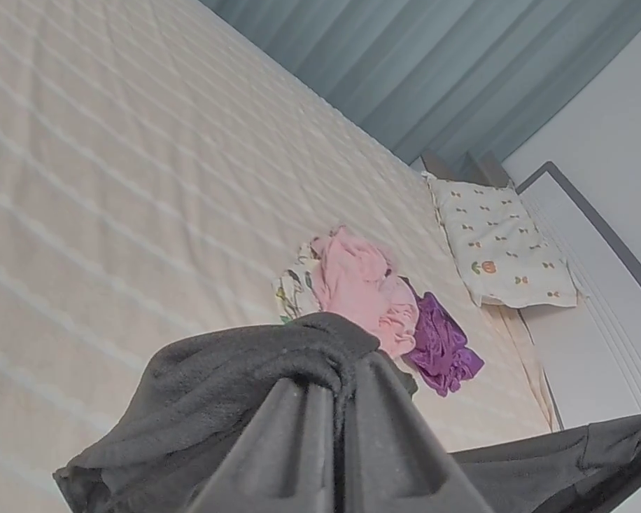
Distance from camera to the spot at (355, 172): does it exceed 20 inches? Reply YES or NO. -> YES
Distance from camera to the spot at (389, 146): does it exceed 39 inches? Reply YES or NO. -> YES
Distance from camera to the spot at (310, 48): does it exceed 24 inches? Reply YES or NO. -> YES
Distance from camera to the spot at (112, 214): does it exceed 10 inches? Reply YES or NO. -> YES
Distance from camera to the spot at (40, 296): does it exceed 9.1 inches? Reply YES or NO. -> YES
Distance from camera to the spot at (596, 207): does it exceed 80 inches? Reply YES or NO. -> NO
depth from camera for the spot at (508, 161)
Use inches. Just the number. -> 67.8
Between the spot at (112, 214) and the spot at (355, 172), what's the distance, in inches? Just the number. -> 30.5
